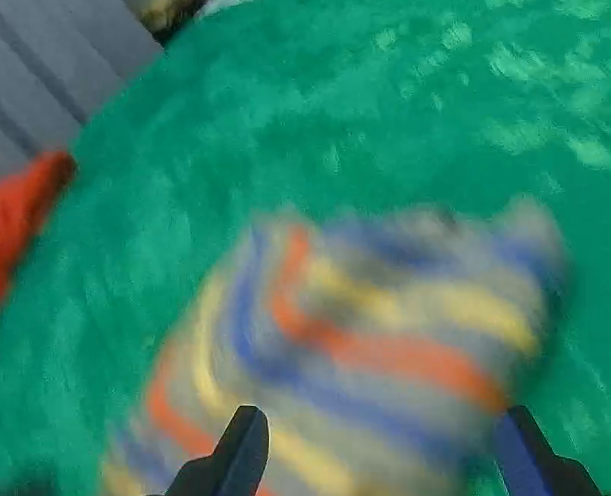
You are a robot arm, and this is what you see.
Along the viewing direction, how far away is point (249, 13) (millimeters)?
952 mm.
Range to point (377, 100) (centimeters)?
36 cm.
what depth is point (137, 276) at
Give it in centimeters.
39 cm.
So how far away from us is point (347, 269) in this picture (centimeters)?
24 cm.
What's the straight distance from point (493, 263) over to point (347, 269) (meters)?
0.08 m.
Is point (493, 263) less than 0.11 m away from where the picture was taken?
No.
